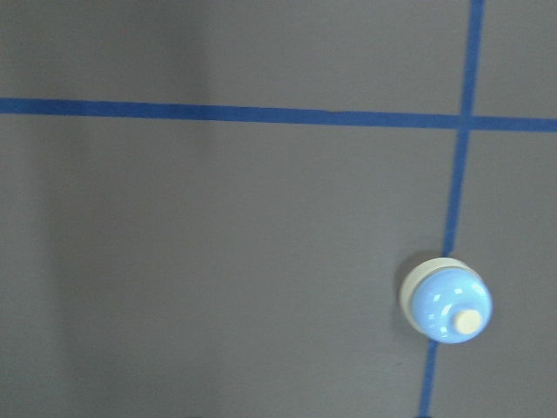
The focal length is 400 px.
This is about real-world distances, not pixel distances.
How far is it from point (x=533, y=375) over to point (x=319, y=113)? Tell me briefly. 31.5 cm
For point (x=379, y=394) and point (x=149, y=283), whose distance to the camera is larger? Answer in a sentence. Point (x=379, y=394) is the more distant one.
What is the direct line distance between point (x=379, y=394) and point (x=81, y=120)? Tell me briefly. Around 32.7 cm, point to point.
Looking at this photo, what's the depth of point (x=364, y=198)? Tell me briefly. Approximately 30.9 cm.
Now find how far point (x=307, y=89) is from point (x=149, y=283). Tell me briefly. Somewhere around 18.6 cm.
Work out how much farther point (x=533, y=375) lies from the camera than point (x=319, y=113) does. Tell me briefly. Around 8.5 cm, I think.
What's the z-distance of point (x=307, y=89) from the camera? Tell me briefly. Approximately 28.1 cm.
